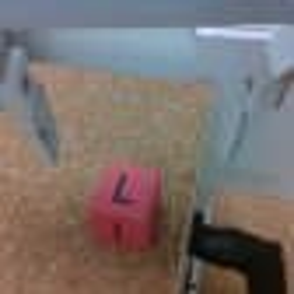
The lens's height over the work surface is 20.8 cm.
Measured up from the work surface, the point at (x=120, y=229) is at 2.0 cm.
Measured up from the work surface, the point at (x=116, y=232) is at 1.5 cm.
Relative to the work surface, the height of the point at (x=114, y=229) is 1.9 cm.
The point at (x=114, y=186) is 3.5 cm above the work surface.
